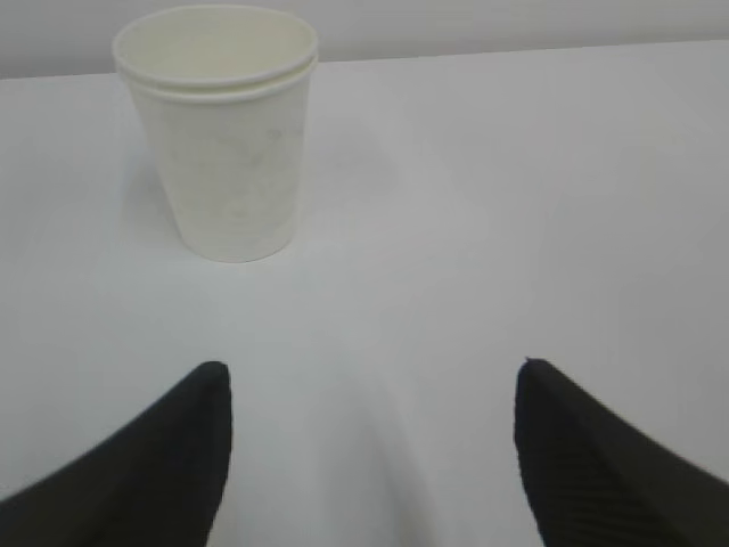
What distance is there between the surface at column 595, row 440 and the surface at column 160, row 261 in cm? Answer: The actual distance between the surface at column 595, row 440 and the surface at column 160, row 261 is close to 20.8 cm.
camera to the surface at column 393, row 163 distance pls
In cm, please. Answer: By my estimate, the surface at column 393, row 163 is 32.2 cm from the camera.
Depth-wise, the surface at column 376, row 78 or the surface at column 595, row 440: which comes first? Answer: Measured from the camera, the closer of the surface at column 376, row 78 and the surface at column 595, row 440 is the surface at column 595, row 440.
How far is the surface at column 393, row 163 located from the surface at column 449, row 285 in cm? Answer: The surface at column 393, row 163 and the surface at column 449, row 285 are 10.1 cm apart.
Does the camera see the surface at column 449, row 285 at a greater distance than the surface at column 545, row 26? Answer: nope
Please give distance of the surface at column 376, row 78 from the surface at column 545, row 26. In cm, please. Answer: The Euclidean distance from the surface at column 376, row 78 to the surface at column 545, row 26 measures 17.5 cm.
